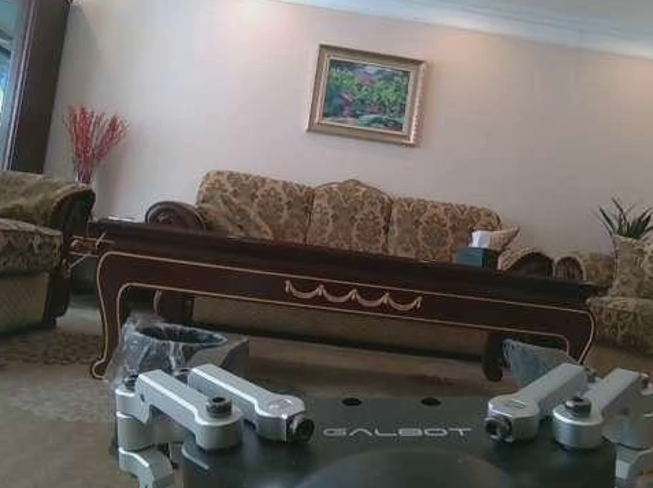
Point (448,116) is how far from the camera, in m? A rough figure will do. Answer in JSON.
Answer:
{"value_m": 3.9}
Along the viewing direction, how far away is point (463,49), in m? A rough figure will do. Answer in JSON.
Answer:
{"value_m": 4.0}
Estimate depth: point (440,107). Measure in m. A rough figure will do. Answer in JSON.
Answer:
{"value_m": 3.9}
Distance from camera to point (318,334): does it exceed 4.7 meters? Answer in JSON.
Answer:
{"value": false}
